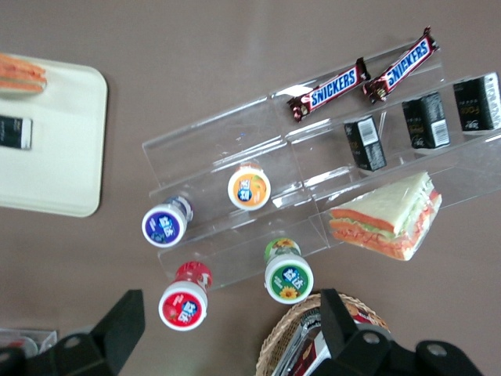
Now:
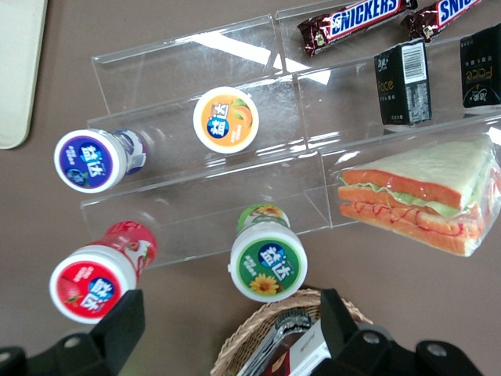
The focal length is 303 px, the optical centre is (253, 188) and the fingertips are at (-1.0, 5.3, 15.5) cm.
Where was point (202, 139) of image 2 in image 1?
[235, 203]
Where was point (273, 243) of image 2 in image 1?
[290, 267]
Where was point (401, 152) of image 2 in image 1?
[368, 191]
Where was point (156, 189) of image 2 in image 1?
[206, 237]
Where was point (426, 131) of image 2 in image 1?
[383, 175]
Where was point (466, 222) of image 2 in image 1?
[402, 240]
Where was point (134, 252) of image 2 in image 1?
[202, 282]
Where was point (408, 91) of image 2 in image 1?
[367, 149]
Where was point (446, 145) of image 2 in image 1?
[394, 185]
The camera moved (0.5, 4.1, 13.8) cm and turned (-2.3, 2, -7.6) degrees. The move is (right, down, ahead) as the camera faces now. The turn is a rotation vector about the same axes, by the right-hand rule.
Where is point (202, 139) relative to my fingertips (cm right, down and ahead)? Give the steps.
In image 1: (235, 203)
Lens distortion: small
With the camera's turn undone = (235, 203) rotated by (2.3, -2, 7.6) degrees = (223, 188)
Shift in y = 188 - 139 = 49 px
Pixels from centre = 188 - 188 = 0 px
Depth = (focal length * move down - pixels from centre * move ahead) / shift = (303 * 4.1 - 0 * 13.8) / 49 = (1242.3 - 0) / 49 = 1242.3 / 49 = 25.4 cm
Right of the camera = (x - centre x) * depth / focal length = (202 - 253) * 25.4 / 303 = -4.3 cm
Down from the camera = (y - centre y) * depth / focal length = (139 - 188) * 25.4 / 303 = -4.1 cm
From the fingertips = (right, down, depth) - fingertips = (-4.3, -4.1, 25.4) - (-1.0, 5.3, 15.5) = (-3.3, -9.4, 9.9) cm
Would the fingertips close on that exact spot? no
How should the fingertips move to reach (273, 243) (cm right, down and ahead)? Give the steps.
In image 1: (290, 267)
Lens distortion: small
With the camera's turn undone = (290, 267) rotated by (2.3, -2, 7.6) degrees = (269, 257)
Shift in y = 257 - 243 = 14 px
Pixels from centre = 257 - 188 = 69 px
Depth = (focal length * move down - pixels from centre * move ahead) / shift = (303 * 4.1 - 69 * 13.8) / 14 = (1242.3 - 952.2) / 14 = 290.1 / 14 = 20.7 cm
Right of the camera = (x - centre x) * depth / focal length = (273 - 253) * 20.7 / 303 = 1.4 cm
Down from the camera = (y - centre y) * depth / focal length = (243 - 188) * 20.7 / 303 = 3.8 cm
From the fingertips = (right, down, depth) - fingertips = (1.4, 3.8, 20.7) - (-1.0, 5.3, 15.5) = (2.4, -1.5, 5.2) cm
Would the fingertips close on that exact spot? no
